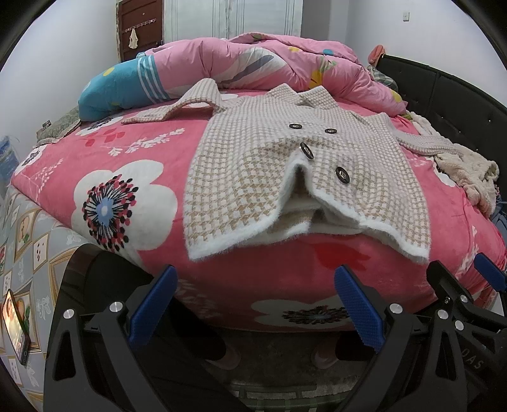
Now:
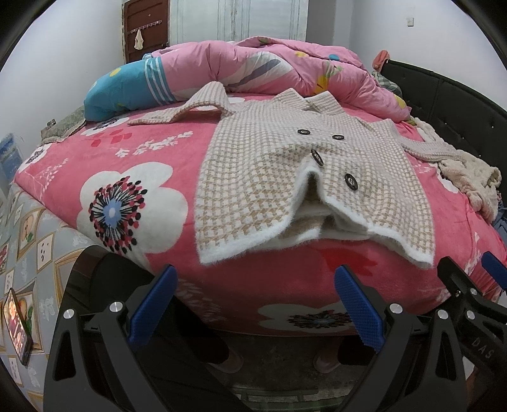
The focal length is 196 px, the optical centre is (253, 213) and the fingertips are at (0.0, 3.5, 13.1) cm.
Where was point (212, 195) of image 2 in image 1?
[201, 190]
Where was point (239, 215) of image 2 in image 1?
[227, 210]
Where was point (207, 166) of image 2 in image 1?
[197, 162]
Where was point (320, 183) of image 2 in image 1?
[309, 176]
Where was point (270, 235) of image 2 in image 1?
[258, 230]
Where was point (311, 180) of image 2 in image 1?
[299, 173]
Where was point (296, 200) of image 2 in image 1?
[284, 194]
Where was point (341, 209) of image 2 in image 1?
[331, 202]
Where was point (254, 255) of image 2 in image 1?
[242, 250]
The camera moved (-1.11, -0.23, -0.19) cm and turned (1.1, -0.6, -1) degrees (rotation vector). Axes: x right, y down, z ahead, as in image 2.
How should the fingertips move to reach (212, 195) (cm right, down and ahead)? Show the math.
Same point in image 1: (201, 190)
Lens distortion: small
Without the rotation = (201, 190) rotated by (-1.1, 0.6, 1) degrees = (204, 193)
Disparity in x = 204 - 212 = -8 px, too small to triangulate
Depth ≈ 24.8 cm
Right of the camera = (x - centre x) · depth / focal length = (212 - 253) · 24.8 / 196 = -5.2 cm
Down from the camera = (y - centre y) · depth / focal length = (195 - 213) · 24.8 / 196 = -2.3 cm
From the fingertips = (right, down, depth) - fingertips = (-5.2, -2.3, 24.8) - (0.0, 3.5, 13.1) = (-5.2, -5.8, 11.7) cm
Between the fingers? no
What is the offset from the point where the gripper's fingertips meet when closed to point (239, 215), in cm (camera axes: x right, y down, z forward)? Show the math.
Same point in image 1: (227, 210)
Lens distortion: small
Without the rotation = (227, 210) rotated by (-1.1, 0.6, 1) degrees = (229, 213)
Disparity in x = 229 - 239 = -10 px
Pixels from centre = 229 - 253 = -24 px
Depth = (focal length · move right - pixels from centre · move ahead) / disparity = (196 · (-1.11) - (-24) · (-0.19)) / (-10) = (-217.56 - 4.56) / (-10) = -222.12 / (-10) = 22.2 cm
Right of the camera = (x - centre x) · depth / focal length = (239 - 253) · 22.2 / 196 = -1.6 cm
Down from the camera = (y - centre y) · depth / focal length = (215 - 213) · 22.2 / 196 = 0.2 cm
From the fingertips = (right, down, depth) - fingertips = (-1.6, 0.2, 22.2) - (0.0, 3.5, 13.1) = (-1.6, -3.3, 9.1) cm
Between the fingers? no
